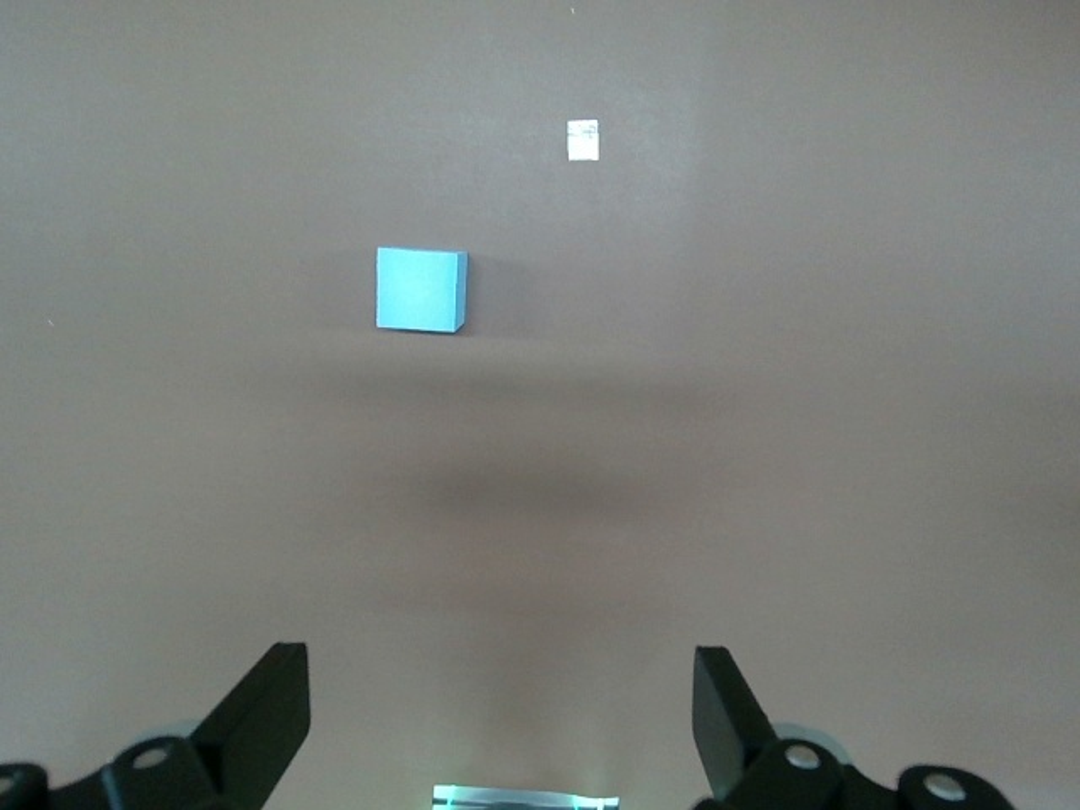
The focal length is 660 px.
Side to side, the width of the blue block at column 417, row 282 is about 0.07 m.
